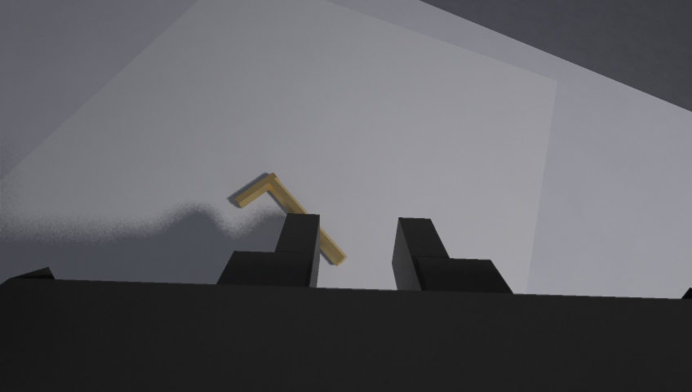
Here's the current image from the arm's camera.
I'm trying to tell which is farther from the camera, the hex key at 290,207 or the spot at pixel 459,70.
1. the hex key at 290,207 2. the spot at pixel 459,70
2
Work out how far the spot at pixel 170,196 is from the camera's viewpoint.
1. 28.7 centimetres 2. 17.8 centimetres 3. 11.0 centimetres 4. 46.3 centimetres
2
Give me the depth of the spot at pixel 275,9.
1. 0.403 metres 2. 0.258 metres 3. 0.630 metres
2
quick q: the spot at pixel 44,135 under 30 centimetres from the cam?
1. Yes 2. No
1
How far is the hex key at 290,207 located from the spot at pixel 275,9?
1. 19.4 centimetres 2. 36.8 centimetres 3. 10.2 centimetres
1
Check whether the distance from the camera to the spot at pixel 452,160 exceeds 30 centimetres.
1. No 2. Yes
1
